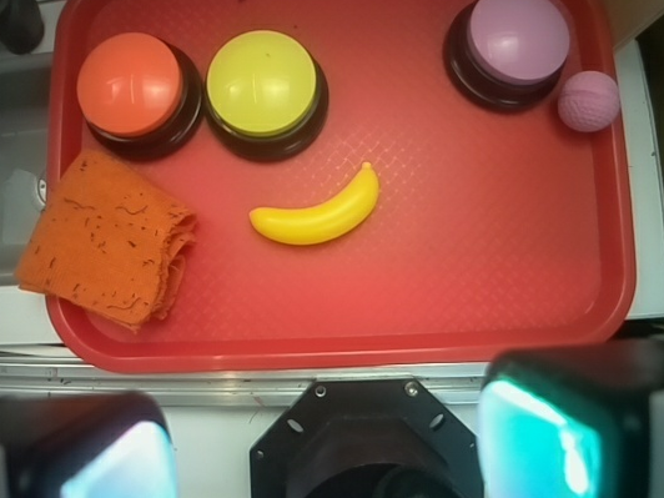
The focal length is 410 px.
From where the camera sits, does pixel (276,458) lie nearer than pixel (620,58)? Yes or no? yes
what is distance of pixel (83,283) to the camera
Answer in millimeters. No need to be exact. around 252 mm
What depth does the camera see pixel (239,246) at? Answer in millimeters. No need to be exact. around 298 mm
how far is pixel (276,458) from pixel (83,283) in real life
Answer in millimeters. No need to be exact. around 166 mm
